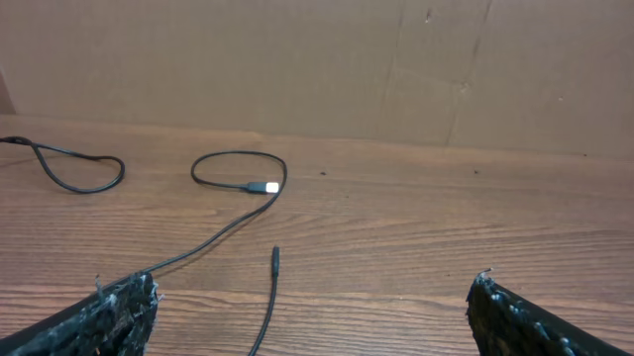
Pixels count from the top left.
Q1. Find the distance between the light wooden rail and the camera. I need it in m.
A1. Light wooden rail not visible

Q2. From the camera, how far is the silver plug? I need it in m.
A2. Roughly 0.436 m

